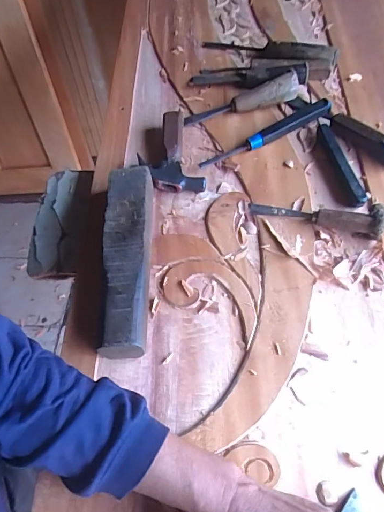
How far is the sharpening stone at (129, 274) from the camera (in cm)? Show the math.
Edges: (131, 166), (120, 358)
Physical span ≈ 24.7 cm
Span in the image = √((131 - 120)² + (358 - 166)²) = 192 px
Focal length ≈ 380 px
Distance = focal length · physical span / span in the image = 380 · 24.7 / 192 = 48.9 cm
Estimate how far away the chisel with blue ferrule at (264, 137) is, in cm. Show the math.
Edges: (199, 168), (330, 103)
Physical span ≈ 22.5 cm
Span in the image = √((330 - 199)² + (168 - 103)²) = 146 px
Distance = focal length · physical span / span in the image = 380 · 22.5 / 146 = 58.6 cm
